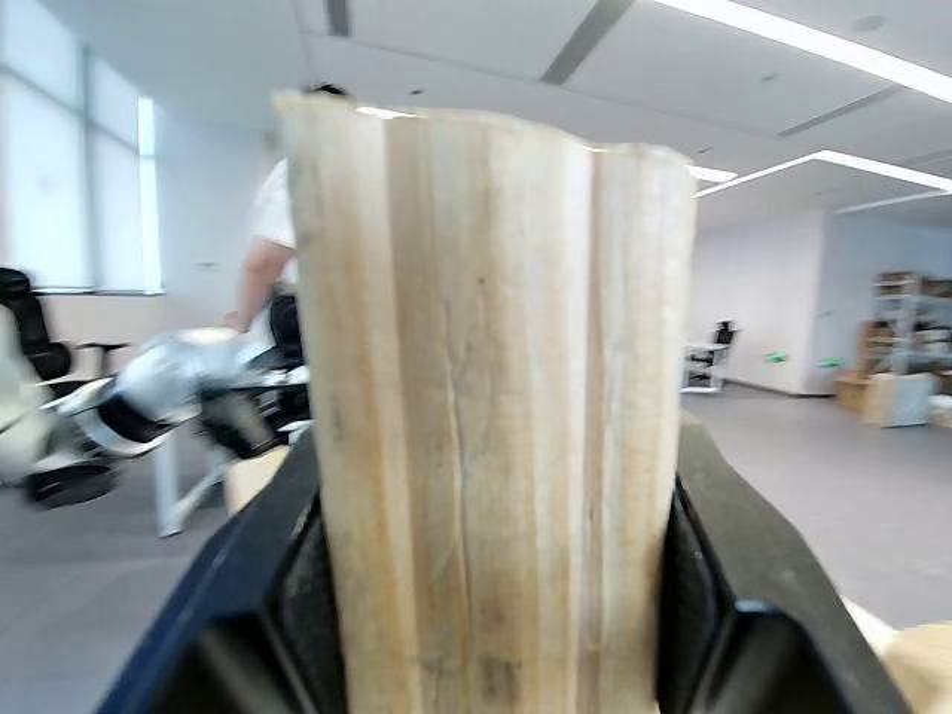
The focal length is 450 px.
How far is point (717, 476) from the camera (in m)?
0.066
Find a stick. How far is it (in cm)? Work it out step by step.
Position in the image: (494, 264)
Opposite edges: (314, 404), (677, 404)
Size in the image = 677 - 314 = 363 px
True size ≈ 4.7 cm
Depth = focal length × true size / size in the image = 450 × 4.7 / 363 = 5.8 cm
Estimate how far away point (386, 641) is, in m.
0.064
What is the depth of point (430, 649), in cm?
6.4
